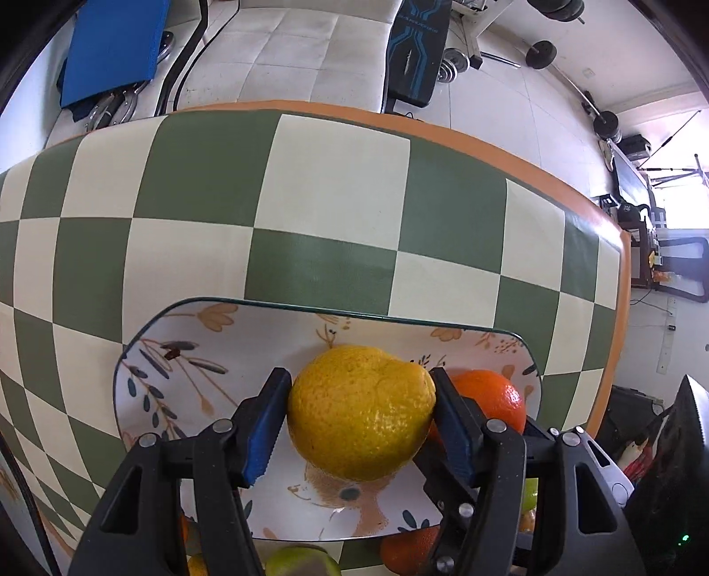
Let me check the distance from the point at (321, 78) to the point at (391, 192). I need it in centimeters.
44.9 cm
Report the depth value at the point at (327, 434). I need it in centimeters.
Roughly 8.7 cm from the viewpoint.
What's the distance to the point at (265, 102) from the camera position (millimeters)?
Maybe 138 mm.
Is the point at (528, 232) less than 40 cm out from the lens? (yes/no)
yes
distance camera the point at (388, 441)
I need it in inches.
Around 3.3 in.
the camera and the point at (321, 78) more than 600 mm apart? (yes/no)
no
